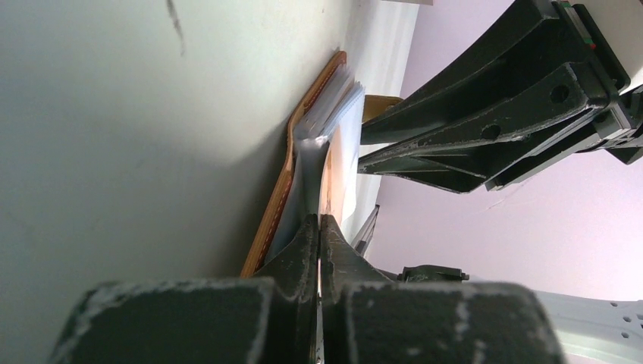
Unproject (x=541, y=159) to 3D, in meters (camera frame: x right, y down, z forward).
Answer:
(0.123, -0.013, 0.182)

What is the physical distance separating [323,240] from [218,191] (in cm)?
3.8

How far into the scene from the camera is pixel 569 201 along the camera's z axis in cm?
63.4

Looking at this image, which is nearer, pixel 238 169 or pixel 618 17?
pixel 238 169

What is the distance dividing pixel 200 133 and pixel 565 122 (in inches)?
6.27

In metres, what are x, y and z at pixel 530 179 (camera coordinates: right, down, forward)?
(0.416, -0.008, 0.649)

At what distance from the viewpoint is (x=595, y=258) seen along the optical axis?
0.635m

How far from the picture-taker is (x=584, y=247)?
0.638m

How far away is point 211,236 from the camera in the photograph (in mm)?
103

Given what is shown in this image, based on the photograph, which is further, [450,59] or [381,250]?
[381,250]

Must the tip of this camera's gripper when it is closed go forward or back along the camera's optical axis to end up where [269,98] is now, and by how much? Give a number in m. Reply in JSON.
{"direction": "back", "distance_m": 0.031}

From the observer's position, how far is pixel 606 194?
0.614 m

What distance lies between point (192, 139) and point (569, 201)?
0.757 m

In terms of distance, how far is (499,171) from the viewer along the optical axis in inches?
7.46

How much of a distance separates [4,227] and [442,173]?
211 millimetres

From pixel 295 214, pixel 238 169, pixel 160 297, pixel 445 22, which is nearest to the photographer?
pixel 160 297

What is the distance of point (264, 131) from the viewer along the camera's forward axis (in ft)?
0.395

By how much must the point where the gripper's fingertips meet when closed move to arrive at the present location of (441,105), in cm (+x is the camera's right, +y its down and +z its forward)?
(7.1, -6.3, 4.1)

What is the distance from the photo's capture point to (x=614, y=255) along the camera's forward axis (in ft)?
2.051

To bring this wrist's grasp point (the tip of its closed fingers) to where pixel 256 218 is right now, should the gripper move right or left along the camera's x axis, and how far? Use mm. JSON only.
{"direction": "left", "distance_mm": 25}

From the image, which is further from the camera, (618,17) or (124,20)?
(618,17)

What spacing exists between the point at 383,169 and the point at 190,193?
0.459ft

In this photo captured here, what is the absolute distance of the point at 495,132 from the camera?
6.44 inches

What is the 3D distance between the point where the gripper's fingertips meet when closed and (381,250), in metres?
0.643

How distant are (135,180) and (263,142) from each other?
0.190 ft

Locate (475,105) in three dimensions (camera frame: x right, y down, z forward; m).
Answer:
(0.089, -0.046, 0.191)

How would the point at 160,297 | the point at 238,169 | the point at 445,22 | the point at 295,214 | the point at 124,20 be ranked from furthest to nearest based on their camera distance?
the point at 445,22 → the point at 295,214 → the point at 238,169 → the point at 124,20 → the point at 160,297
